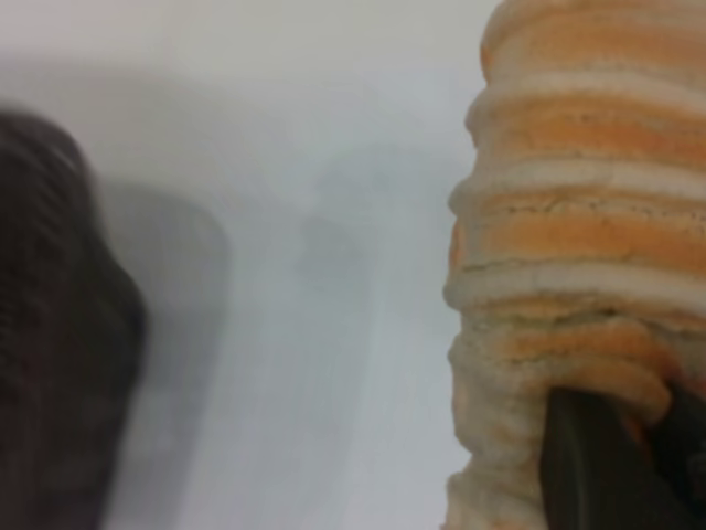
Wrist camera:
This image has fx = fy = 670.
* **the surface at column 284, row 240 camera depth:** 30.7 cm
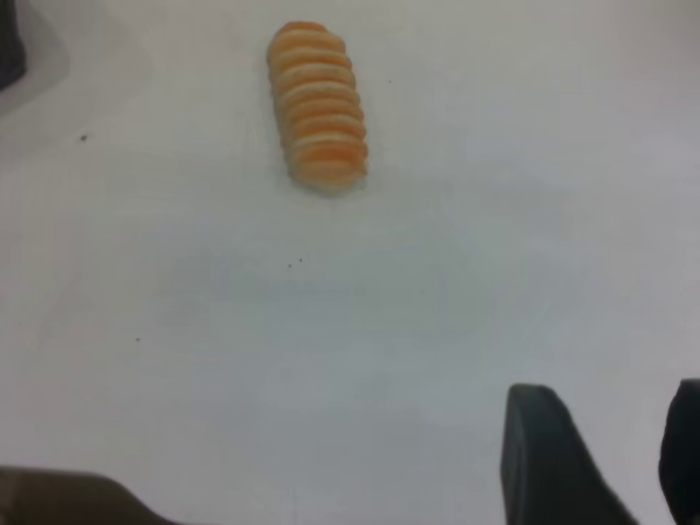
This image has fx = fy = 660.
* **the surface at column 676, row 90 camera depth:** 55.8 cm
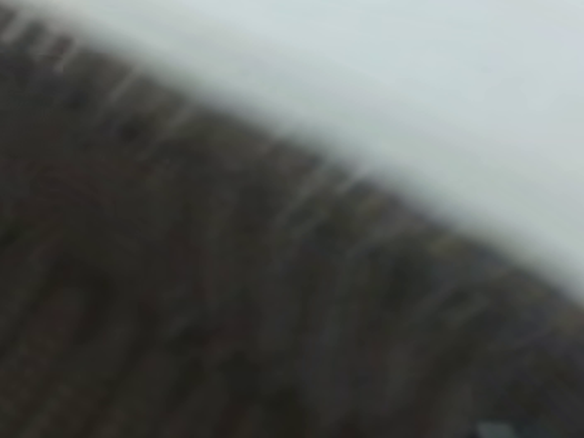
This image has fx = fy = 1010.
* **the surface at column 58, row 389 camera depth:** 33.1 cm
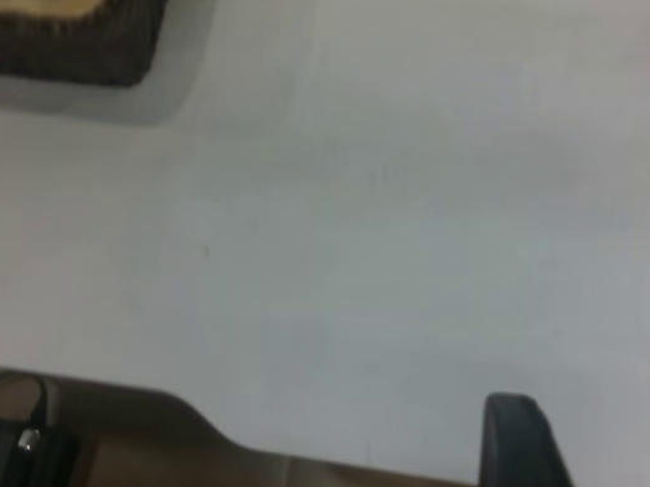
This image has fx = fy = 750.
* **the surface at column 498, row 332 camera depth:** 43.9 cm
